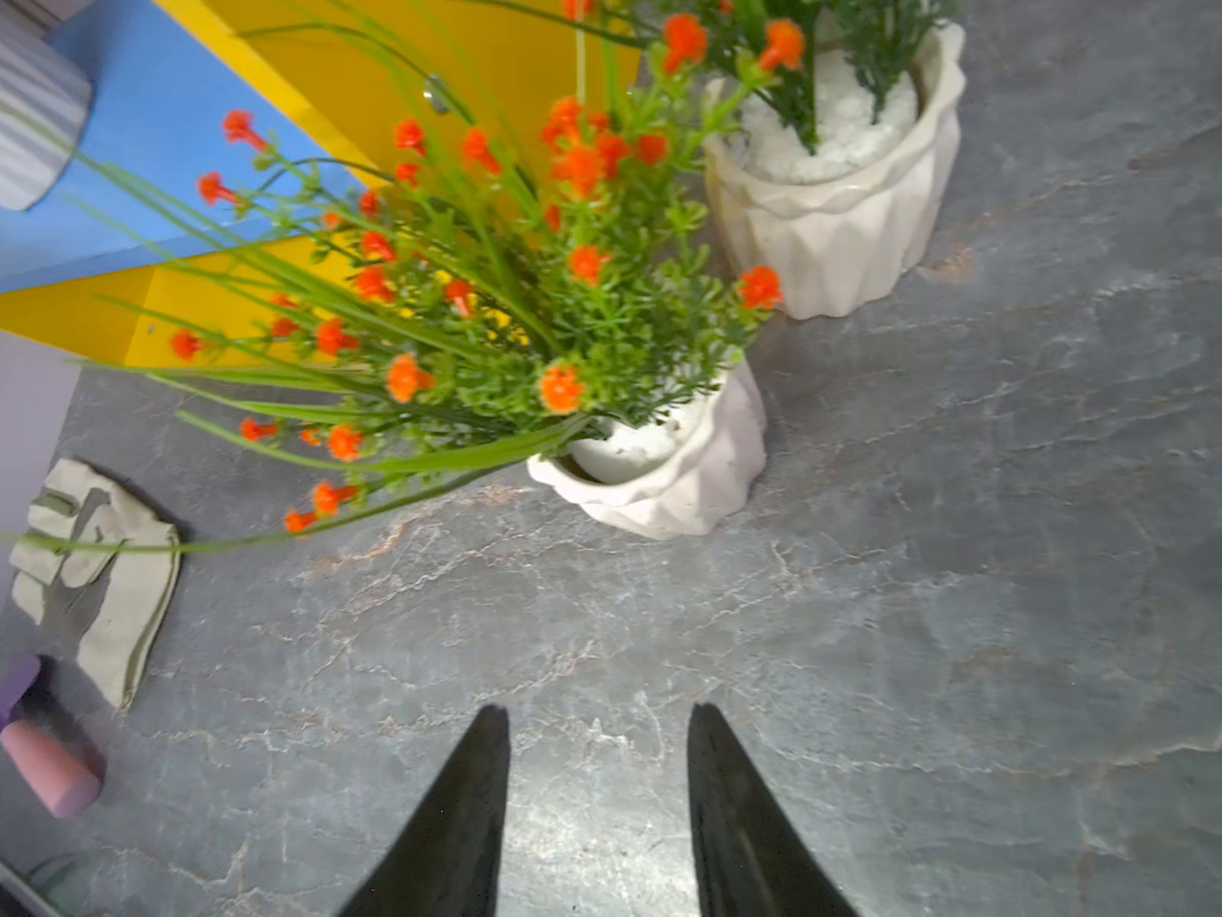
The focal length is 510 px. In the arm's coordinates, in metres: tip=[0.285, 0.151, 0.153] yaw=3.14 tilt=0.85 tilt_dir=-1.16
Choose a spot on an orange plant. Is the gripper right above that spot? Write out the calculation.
Orange plant: pixel (529, 350)
Going straight down, the gripper lands at: (733, 672)
Gap right in the picture ~ -0.020 m
Gap up in the picture ~ 0.080 m
Picture right, in the arm's axes = (cos(yaw), sin(yaw)) = (cos(3.14), sin(3.14)) = (-1.000, 0.002)
Picture up, in the arm's axes = (-sin(yaw), cos(yaw)) = (-0.002, -1.000)
Move = gap right * picture right + gap up * picture up = -0.020 * (-1.000, 0.002) + 0.080 * (-0.002, -1.000) = (0.020, -0.080) m
Target = tip + move = (0.285, 0.151) + (0.020, -0.080) = (0.305, 0.071) m
Length of the move = sqrt(0.020**2 + (-0.080)**2) = 0.082 m
Lined up (within 0.02 m)? 0.082 >= 0.02, so no
